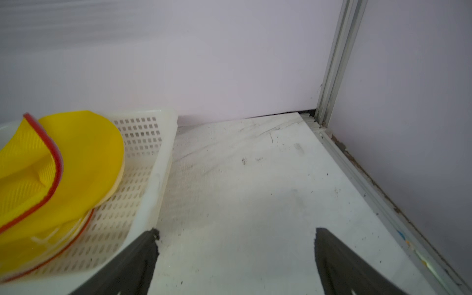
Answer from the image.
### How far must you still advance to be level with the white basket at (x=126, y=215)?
132 mm or so.

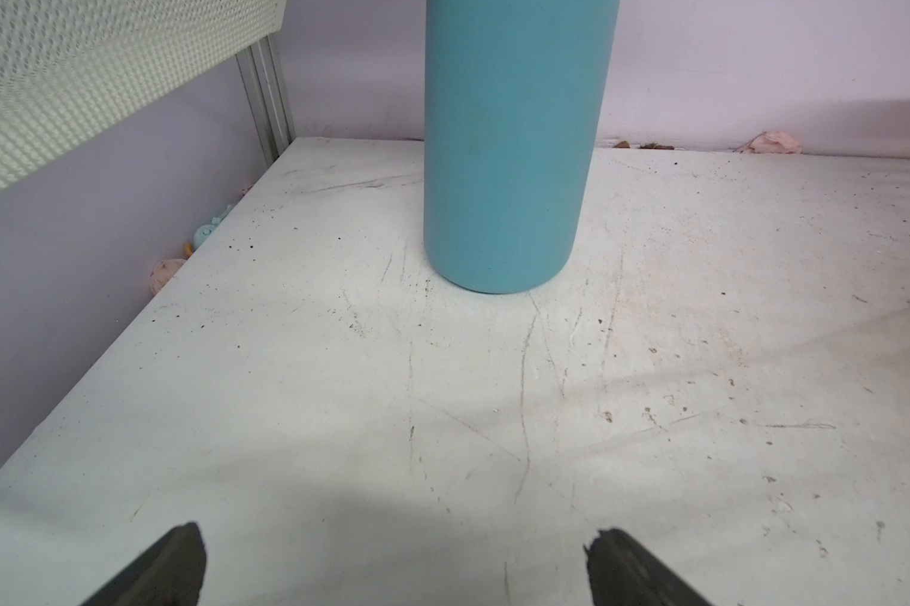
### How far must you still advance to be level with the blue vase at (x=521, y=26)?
136 mm or so.

